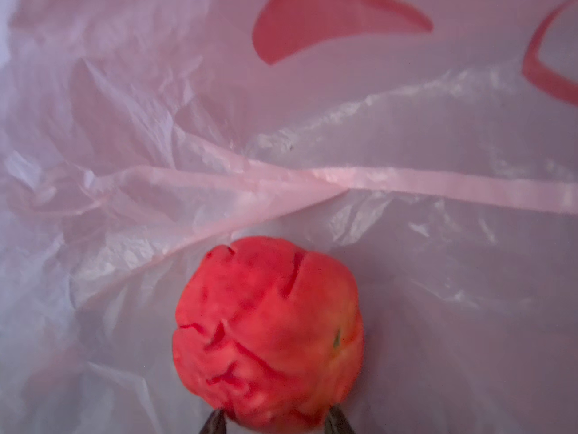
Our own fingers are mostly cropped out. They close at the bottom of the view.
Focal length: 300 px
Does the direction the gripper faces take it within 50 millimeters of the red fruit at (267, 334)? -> yes
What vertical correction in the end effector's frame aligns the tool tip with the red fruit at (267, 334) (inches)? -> 1.2 inches up
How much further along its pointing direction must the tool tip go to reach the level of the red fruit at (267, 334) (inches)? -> 0.3 inches
